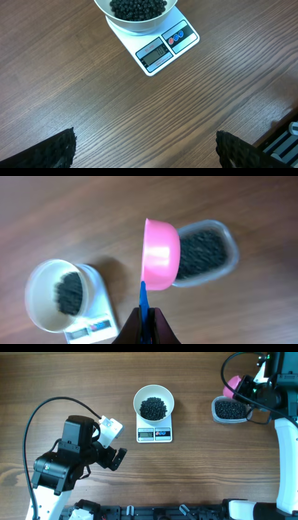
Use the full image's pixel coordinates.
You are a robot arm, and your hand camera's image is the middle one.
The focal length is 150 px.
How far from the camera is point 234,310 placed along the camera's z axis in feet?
1.148

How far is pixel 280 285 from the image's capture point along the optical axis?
0.333 m

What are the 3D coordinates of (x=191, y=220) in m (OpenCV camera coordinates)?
(0.116, -0.103, 0.397)

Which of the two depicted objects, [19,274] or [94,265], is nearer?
[94,265]

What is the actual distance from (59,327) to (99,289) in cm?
12.5

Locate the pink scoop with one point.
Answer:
(160, 260)

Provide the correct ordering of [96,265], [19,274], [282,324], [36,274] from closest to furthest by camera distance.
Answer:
1. [282,324]
2. [36,274]
3. [96,265]
4. [19,274]

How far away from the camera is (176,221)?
407 millimetres

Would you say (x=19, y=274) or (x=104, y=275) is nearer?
(x=104, y=275)

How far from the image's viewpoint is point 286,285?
331 millimetres

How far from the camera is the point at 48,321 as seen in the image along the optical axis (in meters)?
0.371

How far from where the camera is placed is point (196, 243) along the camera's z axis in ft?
1.131

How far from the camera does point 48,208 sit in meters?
0.521

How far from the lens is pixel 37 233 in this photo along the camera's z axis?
52.3cm

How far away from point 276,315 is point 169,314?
0.773ft

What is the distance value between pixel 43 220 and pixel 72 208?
12.4 cm

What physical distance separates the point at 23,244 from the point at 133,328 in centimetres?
64.3

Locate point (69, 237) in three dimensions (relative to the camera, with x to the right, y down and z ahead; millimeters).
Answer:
(-254, -72, 487)
